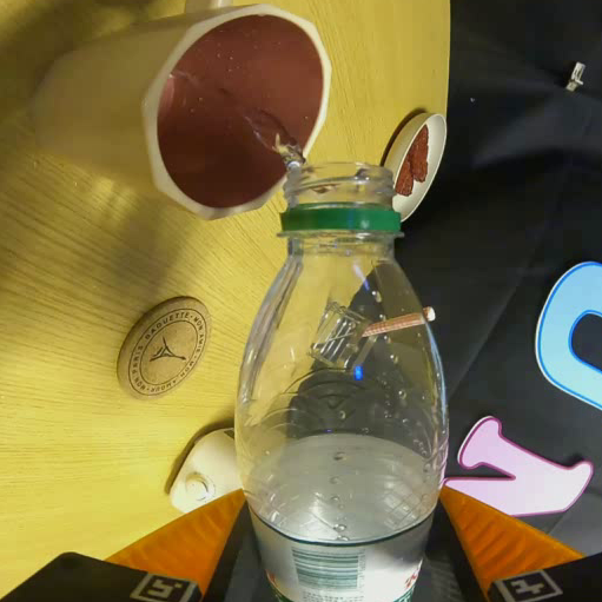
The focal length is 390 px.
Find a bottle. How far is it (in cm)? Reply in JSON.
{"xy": [339, 387], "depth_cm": 9.2}
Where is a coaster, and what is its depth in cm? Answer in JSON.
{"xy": [161, 351], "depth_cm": 26.7}
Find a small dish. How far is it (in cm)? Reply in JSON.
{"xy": [428, 118], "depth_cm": 45.6}
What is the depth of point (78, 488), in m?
0.23
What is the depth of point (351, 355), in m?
0.09
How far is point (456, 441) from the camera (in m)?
0.64
